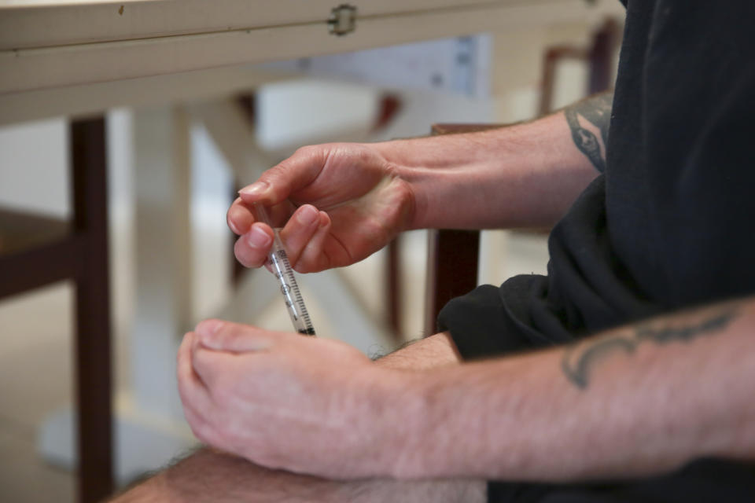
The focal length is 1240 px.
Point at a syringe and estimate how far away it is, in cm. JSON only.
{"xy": [285, 279], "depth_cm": 67.0}
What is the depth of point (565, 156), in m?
0.761
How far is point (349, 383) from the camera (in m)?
0.547
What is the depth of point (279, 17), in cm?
70.9
